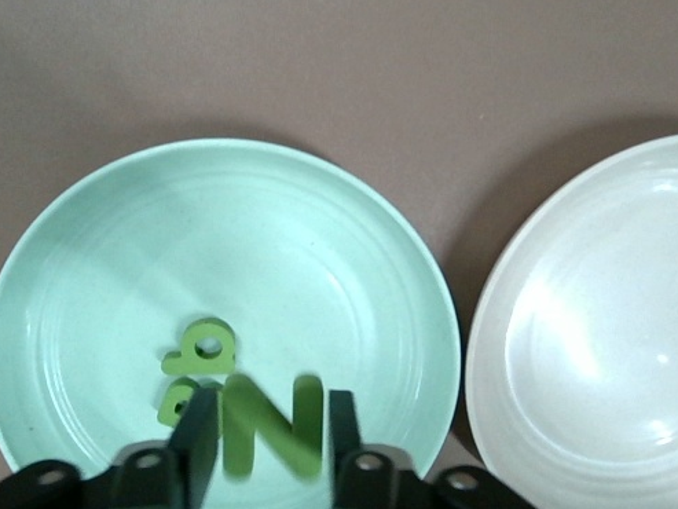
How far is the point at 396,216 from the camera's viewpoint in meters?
0.214

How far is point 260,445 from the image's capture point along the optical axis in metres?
0.251

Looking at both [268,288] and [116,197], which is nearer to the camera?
[116,197]

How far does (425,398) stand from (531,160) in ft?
0.382

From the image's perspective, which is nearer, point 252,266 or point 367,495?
point 367,495

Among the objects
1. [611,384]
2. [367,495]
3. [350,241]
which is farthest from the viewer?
[611,384]

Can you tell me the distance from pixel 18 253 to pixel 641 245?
0.881 ft

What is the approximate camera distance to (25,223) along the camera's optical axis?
22.0cm

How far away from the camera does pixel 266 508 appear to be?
0.254m

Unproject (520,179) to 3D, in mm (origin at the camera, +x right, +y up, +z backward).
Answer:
(82, 34, -244)

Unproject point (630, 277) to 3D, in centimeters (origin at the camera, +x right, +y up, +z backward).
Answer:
(13.6, -1.0, -25.7)

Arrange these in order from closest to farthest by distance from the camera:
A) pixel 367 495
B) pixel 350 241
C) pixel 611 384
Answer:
pixel 367 495
pixel 350 241
pixel 611 384

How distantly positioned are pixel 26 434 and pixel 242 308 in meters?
0.106

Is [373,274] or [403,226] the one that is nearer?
[403,226]

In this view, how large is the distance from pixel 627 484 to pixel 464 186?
0.579 ft

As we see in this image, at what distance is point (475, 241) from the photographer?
249 mm

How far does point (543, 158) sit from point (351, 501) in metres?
0.190

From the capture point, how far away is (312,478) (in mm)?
155

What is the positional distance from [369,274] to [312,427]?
0.099m

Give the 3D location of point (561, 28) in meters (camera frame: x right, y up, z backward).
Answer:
(0.096, 0.098, -0.231)

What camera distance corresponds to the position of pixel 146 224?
219 millimetres

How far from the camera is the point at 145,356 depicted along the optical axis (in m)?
0.235

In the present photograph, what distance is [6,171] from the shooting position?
0.214 m
